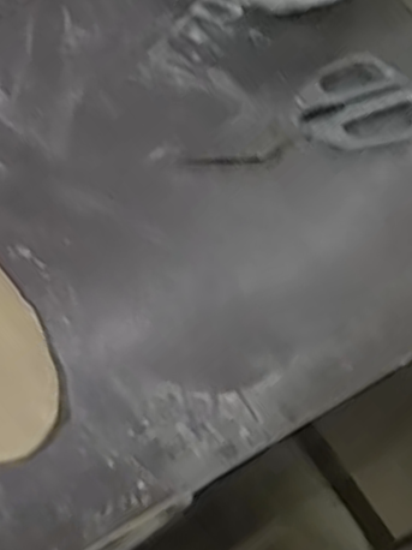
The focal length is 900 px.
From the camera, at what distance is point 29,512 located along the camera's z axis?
1.970ft

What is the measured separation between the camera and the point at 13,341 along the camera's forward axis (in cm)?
65.6

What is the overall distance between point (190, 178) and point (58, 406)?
224 millimetres

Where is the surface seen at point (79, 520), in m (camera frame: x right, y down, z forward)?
(-0.086, 0.167, 0.600)

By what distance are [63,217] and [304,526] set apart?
2.962ft

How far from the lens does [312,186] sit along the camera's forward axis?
748mm

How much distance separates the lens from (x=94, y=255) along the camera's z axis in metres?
0.705

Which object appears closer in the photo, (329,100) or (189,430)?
(189,430)

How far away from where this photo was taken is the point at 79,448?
2.048 feet

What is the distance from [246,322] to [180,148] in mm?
165

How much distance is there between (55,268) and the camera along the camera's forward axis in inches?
27.30

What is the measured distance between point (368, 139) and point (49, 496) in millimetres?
398

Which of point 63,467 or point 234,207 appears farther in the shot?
point 234,207

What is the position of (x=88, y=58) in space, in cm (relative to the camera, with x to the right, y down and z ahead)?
(-10.4, -19.0, 79.3)

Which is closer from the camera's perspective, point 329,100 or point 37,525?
point 37,525

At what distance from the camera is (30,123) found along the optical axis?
0.738 metres

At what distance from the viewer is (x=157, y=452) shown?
630mm

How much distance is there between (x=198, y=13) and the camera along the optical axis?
0.831 metres

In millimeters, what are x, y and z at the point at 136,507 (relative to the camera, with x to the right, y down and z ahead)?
(-48, 159, 609)

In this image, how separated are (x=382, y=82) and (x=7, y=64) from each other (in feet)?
1.062

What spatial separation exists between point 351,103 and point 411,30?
9.5 cm
